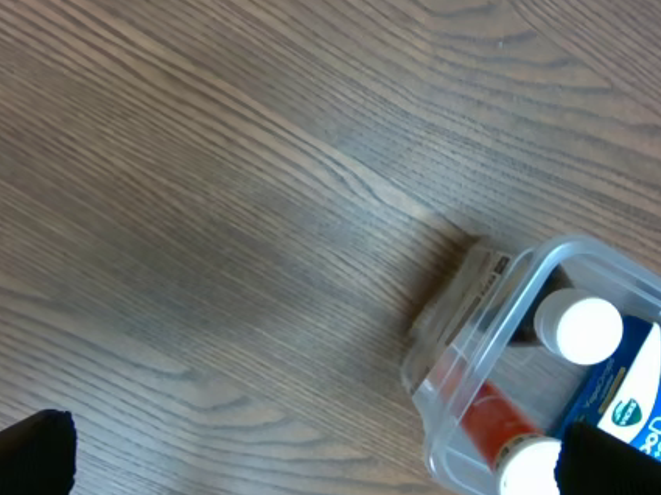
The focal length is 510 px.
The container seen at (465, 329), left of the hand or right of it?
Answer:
Right
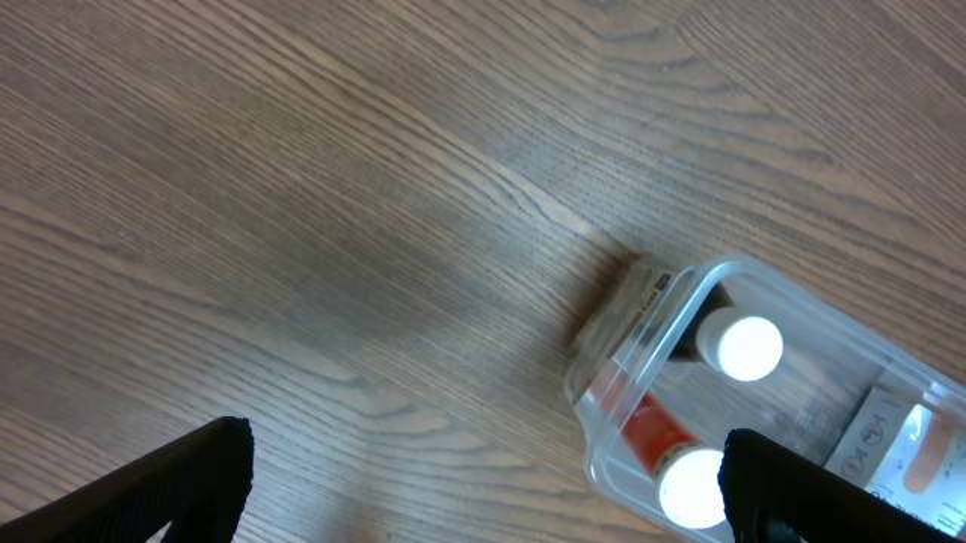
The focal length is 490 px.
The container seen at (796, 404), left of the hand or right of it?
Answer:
Right
